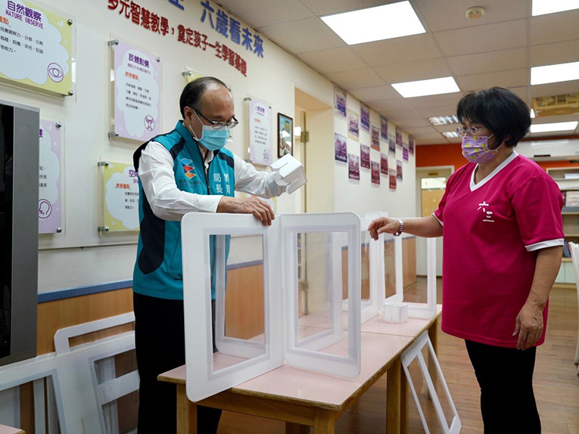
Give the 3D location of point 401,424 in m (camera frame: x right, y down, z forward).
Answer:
(0.52, 0.97, 2.30)

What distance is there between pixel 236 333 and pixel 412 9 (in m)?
2.82

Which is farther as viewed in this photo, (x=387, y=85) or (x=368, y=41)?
(x=387, y=85)

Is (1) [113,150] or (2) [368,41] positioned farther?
(2) [368,41]

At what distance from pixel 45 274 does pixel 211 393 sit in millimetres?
1069

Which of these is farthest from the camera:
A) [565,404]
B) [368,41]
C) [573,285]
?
[573,285]

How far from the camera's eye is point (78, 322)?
2178 mm

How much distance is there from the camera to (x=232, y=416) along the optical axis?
112 inches

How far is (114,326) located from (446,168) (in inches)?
329

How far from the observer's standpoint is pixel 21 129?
4.15 ft

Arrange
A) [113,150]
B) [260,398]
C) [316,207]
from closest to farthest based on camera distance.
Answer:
[260,398] < [113,150] < [316,207]

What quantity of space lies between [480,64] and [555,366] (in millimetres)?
2756

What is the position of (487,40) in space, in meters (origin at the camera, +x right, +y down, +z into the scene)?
(1.62, -1.45, 4.03)

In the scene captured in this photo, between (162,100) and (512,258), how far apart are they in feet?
6.50

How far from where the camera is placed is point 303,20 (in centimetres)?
360

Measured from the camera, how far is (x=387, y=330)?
7.39 ft

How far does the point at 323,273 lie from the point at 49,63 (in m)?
1.43

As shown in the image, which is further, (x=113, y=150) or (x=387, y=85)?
(x=387, y=85)

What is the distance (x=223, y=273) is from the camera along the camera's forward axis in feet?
4.72

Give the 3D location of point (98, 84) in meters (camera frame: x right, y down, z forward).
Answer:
(-0.90, -0.62, 2.30)

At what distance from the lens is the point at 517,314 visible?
1535 millimetres

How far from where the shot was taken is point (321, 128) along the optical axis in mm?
5132

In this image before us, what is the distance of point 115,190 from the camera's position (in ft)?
7.73
